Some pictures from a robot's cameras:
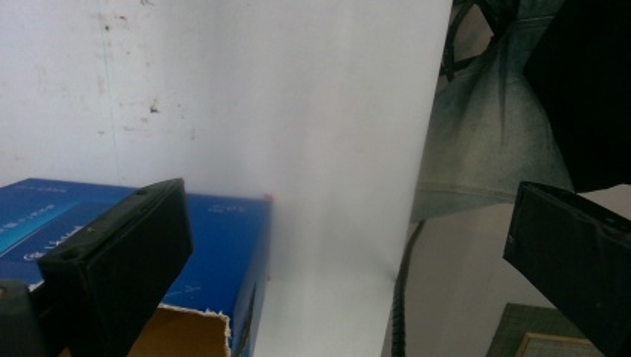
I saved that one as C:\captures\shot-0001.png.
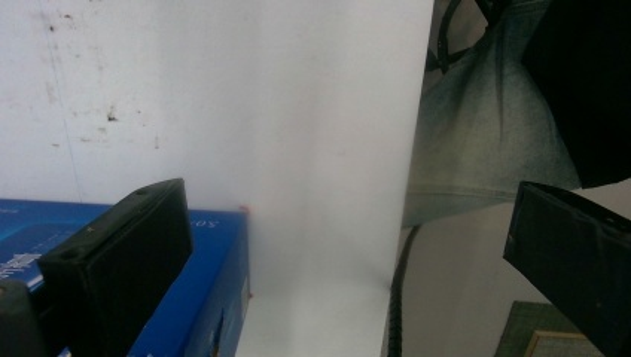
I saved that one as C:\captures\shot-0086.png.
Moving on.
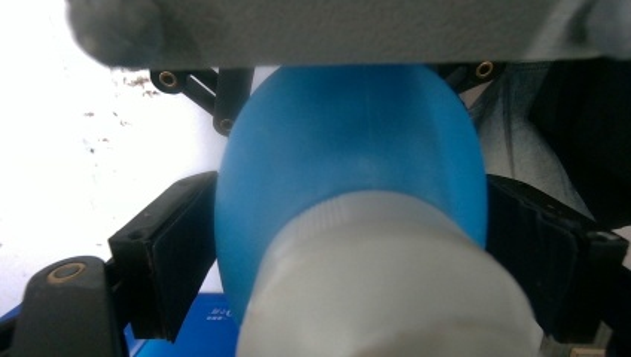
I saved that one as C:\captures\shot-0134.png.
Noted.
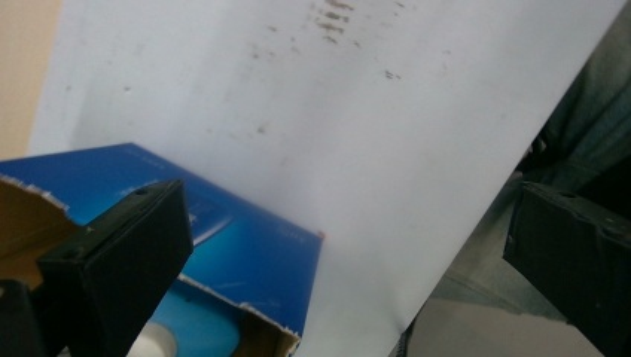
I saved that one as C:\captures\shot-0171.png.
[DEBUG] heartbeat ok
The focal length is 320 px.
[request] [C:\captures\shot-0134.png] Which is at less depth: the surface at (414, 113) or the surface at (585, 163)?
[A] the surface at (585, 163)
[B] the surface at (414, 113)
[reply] B
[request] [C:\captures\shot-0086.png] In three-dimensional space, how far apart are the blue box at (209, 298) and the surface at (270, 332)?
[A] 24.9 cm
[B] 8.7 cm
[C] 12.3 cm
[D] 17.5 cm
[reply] D
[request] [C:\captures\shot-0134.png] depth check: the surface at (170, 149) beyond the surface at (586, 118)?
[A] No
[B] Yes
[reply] A
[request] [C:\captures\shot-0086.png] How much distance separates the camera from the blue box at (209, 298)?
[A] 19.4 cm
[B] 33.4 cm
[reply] A
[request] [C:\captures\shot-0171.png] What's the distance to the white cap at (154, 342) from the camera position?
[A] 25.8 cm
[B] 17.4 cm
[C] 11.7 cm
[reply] A
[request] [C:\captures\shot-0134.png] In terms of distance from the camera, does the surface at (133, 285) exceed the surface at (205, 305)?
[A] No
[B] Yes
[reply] A
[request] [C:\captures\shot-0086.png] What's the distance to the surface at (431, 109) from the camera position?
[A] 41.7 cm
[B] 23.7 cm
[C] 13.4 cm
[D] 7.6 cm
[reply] A
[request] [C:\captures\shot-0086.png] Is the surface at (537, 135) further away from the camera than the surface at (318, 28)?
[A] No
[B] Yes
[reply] B
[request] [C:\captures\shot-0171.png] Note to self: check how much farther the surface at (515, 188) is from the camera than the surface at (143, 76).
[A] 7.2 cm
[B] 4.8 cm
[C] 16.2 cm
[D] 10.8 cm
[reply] C
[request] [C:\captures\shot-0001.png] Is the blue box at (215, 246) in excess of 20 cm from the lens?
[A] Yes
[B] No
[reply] A
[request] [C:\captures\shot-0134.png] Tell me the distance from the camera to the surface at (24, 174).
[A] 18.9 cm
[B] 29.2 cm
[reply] B
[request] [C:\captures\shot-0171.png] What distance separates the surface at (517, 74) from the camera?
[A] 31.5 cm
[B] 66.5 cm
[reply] A
